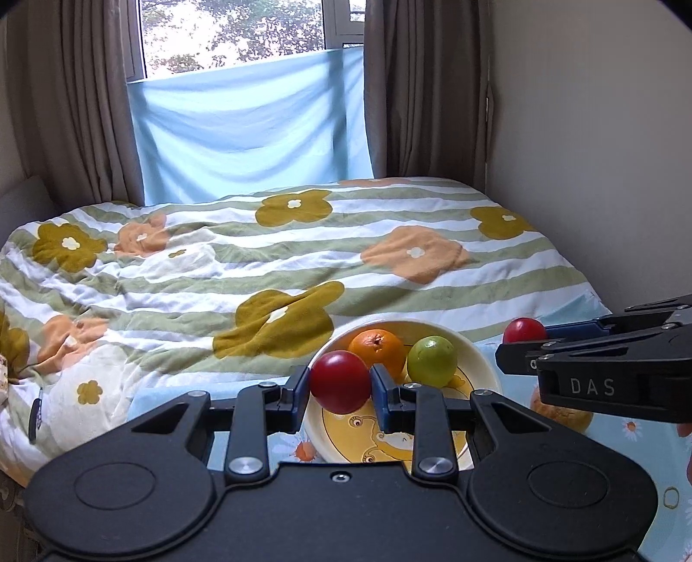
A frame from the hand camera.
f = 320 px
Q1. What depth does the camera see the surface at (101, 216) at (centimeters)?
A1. 107.1 centimeters

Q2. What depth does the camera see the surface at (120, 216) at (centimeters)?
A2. 111.6 centimeters

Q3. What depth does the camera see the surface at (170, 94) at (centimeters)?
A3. 109.2 centimeters

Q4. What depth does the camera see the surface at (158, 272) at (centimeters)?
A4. 85.3 centimeters

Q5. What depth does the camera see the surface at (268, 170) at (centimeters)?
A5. 141.9 centimeters

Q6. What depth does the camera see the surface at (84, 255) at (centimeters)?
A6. 85.2 centimeters

